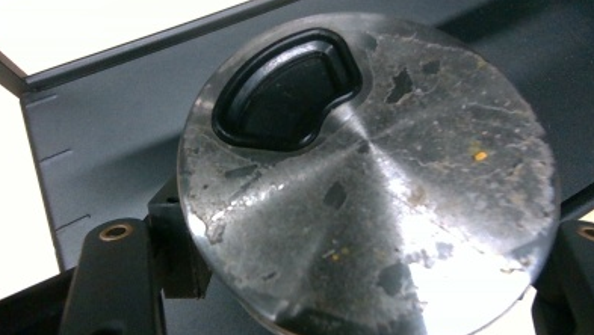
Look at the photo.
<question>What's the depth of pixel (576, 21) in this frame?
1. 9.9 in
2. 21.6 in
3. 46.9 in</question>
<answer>1</answer>
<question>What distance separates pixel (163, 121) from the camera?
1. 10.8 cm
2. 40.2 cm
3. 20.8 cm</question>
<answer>3</answer>
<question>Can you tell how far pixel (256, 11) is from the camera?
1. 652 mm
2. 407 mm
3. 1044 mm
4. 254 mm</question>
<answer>4</answer>
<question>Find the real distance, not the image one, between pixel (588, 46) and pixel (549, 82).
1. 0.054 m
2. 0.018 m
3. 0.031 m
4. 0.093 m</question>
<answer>1</answer>
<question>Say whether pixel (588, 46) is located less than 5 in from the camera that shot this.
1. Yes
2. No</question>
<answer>2</answer>
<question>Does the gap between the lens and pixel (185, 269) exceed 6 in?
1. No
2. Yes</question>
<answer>1</answer>
